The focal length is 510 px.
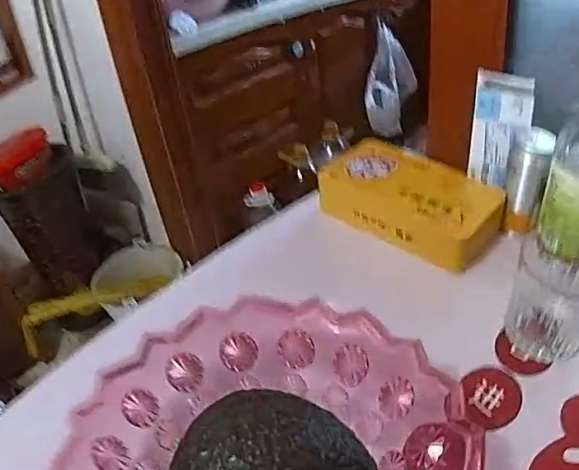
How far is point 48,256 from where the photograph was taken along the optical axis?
127.4 cm

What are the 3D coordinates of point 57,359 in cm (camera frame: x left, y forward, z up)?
(70.0, 136.8, -34.9)

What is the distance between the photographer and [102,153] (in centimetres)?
138.1

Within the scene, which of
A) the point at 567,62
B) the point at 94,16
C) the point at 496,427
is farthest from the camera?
the point at 94,16

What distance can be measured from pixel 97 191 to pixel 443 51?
112.7 cm

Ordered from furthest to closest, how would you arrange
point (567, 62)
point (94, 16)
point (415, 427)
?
point (94, 16)
point (567, 62)
point (415, 427)

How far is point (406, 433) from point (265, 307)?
139 mm

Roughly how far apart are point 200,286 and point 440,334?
23.4 cm

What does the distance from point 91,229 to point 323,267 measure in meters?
1.075

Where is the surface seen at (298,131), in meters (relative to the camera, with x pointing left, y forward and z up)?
(-0.028, 1.616, 0.338)

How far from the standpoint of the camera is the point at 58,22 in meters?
1.137

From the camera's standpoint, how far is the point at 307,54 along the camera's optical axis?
4.961 ft

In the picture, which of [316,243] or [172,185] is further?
[172,185]

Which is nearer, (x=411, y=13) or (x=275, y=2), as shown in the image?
(x=275, y=2)

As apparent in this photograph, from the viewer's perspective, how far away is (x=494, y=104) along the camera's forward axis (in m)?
0.509

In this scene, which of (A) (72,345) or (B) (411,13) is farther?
(B) (411,13)

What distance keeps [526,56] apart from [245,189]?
109.8 cm

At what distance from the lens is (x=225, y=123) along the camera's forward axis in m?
1.397

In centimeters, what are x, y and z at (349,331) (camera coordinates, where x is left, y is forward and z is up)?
(-4.3, 35.6, -6.9)

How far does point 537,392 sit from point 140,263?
49.02 inches

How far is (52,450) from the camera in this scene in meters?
0.358

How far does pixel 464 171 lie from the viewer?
601mm

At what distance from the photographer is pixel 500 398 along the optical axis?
363 millimetres
